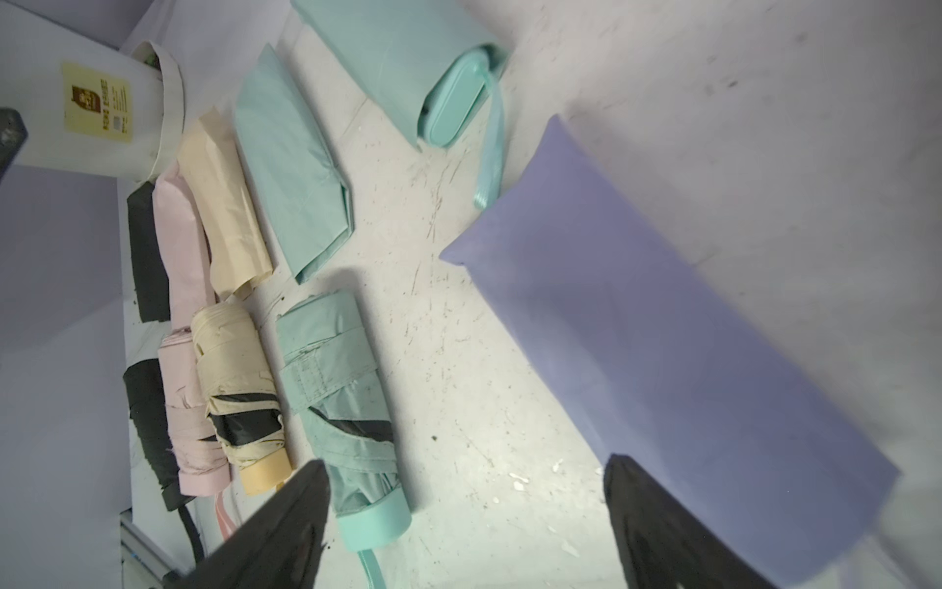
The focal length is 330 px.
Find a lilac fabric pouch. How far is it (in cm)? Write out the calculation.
Location: (675, 389)
Opposite edges: (588, 441), (728, 306)
Span in pixels = √((728 − 588)² + (441 − 306)²) = 194 px
Real span ≈ 8.5 cm
Depth = focal length × real span / span in pixels = 330 × 8.5 / 194 = 14.5 cm
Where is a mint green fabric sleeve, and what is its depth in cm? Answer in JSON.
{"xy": [302, 193], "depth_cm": 26.3}
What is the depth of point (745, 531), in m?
0.134
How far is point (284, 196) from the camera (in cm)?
27.4
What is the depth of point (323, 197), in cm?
25.3
